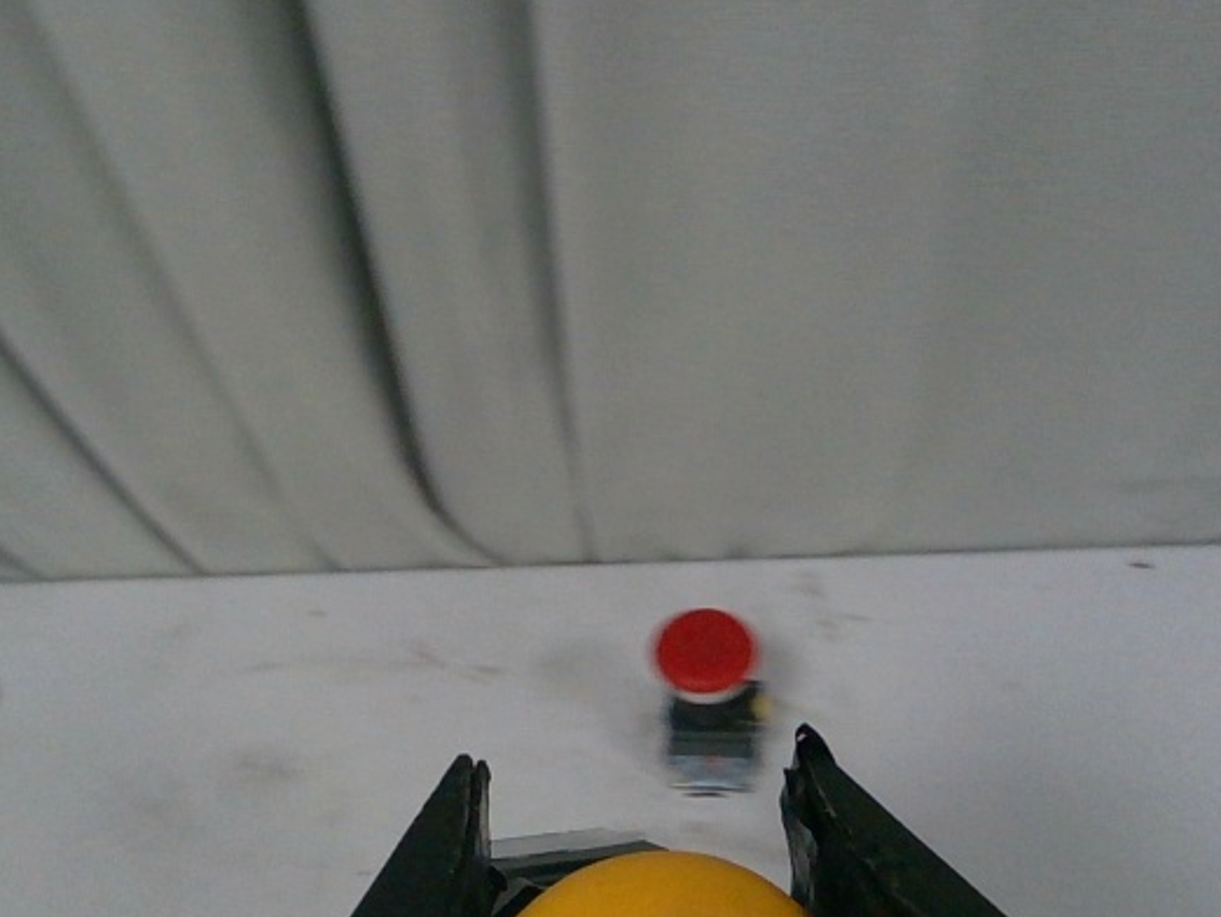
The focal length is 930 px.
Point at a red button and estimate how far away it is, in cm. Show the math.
Pixel: (702, 649)
Edges: (656, 651), (756, 651)
Apparent span = 756 − 656 = 100 px
Physical span ≈ 3.6 cm
Depth = focal length × physical span / apparent span = 930 × 3.6 / 100 = 33.5 cm
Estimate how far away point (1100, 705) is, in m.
0.374
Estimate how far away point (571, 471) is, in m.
0.419
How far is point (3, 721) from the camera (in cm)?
48.3
